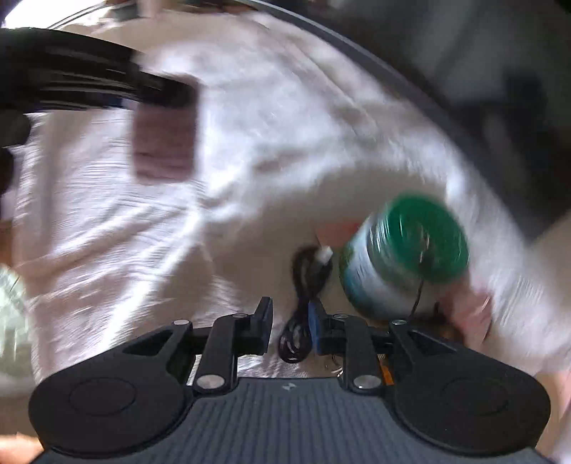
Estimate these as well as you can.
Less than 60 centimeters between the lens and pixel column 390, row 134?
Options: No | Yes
Yes

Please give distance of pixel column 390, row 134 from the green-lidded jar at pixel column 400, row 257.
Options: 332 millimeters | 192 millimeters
192 millimeters

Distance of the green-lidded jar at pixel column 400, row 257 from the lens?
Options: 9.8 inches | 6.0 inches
6.0 inches

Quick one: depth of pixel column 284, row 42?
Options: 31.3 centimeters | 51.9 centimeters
31.3 centimeters

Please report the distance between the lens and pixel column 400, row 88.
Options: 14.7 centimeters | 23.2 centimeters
23.2 centimeters

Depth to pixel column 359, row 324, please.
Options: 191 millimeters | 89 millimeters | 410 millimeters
89 millimeters

